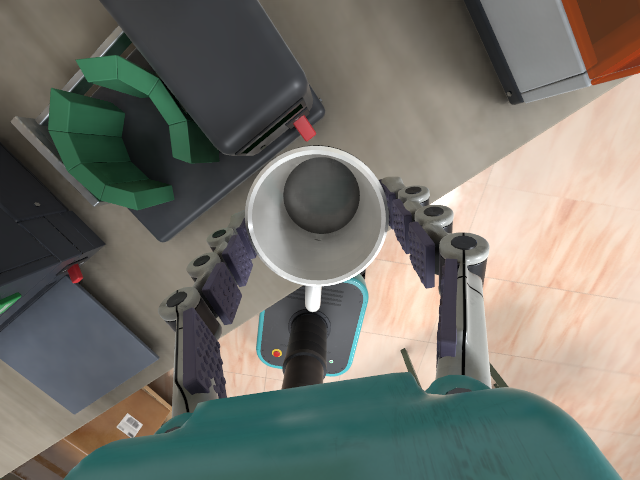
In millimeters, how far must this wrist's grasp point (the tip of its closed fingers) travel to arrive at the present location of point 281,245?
40

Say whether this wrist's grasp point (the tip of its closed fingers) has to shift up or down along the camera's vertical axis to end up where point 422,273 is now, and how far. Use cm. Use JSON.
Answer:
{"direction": "down", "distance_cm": 2.4}

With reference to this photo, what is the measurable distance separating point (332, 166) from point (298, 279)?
0.363 ft

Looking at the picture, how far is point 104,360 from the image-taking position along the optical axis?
40.5 cm

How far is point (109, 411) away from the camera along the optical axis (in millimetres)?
1217

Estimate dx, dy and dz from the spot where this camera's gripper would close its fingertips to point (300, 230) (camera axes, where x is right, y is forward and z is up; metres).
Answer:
(-0.016, 0.079, -0.003)

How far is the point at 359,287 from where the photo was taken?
3.583 ft

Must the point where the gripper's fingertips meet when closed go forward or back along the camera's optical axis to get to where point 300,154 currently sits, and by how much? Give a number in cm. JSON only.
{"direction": "back", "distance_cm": 1.9}

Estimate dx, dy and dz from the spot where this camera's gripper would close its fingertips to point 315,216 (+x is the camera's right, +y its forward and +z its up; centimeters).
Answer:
(-0.3, 8.2, 1.0)

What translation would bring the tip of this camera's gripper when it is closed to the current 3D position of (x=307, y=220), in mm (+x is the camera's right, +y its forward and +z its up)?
(-10, 84, 7)

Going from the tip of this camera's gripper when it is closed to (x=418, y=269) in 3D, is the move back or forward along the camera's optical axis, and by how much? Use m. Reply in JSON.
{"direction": "back", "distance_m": 0.045}

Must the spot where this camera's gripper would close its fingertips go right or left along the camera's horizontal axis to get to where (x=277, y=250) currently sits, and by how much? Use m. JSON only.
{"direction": "left", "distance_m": 0.026}

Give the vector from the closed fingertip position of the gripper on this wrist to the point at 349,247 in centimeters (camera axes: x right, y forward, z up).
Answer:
(2.3, 3.3, -1.6)

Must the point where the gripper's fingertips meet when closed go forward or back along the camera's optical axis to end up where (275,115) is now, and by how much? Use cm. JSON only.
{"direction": "forward", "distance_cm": 5.2}

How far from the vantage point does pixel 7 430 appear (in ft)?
1.649

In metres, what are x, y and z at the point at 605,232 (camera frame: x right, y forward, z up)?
(1.368, 1.217, 0.036)

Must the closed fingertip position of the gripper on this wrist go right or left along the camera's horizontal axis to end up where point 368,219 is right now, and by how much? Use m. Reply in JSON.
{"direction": "right", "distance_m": 0.035}

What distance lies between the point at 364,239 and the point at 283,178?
83 mm

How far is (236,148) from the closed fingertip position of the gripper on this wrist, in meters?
0.112

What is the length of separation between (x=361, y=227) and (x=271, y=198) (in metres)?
0.069
